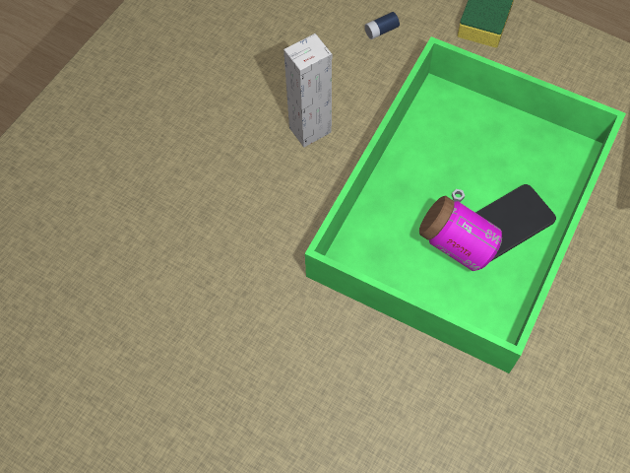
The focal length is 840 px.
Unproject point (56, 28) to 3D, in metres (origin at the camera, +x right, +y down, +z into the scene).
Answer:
(-0.774, -0.623, 2.524)

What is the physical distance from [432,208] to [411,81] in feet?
0.669

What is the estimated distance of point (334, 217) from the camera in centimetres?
112.4

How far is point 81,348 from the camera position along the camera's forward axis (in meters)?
1.124

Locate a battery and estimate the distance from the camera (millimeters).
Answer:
(382, 25), 1327 millimeters

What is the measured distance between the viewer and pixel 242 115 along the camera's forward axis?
4.213ft

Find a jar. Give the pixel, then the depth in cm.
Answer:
(461,234), 109.2 cm

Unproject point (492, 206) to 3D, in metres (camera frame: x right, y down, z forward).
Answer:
(0.252, -0.043, 1.197)

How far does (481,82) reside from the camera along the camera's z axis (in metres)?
1.268

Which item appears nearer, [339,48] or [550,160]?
[550,160]

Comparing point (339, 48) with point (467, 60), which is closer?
point (467, 60)

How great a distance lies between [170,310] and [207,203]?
170 mm

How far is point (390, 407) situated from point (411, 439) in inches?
1.93

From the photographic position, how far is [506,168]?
123.4 cm

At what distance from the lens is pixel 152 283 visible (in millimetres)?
1164

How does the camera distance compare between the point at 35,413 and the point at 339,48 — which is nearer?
the point at 35,413

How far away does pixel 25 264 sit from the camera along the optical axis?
1.179 m

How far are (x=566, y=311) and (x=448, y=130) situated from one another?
0.321 metres

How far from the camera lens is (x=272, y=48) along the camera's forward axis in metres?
1.340
